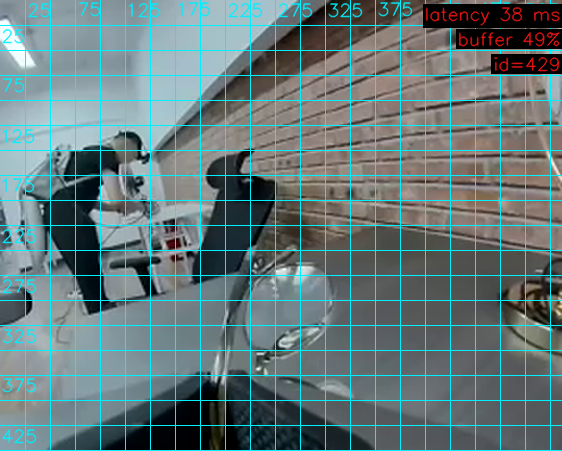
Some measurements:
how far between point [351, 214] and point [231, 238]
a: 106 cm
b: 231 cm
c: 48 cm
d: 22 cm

c

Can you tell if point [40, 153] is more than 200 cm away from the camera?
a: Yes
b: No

a

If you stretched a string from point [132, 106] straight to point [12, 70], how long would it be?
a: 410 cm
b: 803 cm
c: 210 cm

c

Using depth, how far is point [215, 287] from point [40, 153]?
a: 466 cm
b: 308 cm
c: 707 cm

a

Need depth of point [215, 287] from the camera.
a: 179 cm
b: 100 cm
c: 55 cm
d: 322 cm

c

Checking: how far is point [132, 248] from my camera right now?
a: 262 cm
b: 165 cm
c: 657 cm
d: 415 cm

d

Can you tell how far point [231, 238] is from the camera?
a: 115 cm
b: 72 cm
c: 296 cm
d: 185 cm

a

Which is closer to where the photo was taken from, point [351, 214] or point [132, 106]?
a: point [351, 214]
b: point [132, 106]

a

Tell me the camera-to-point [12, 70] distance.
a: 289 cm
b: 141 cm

a

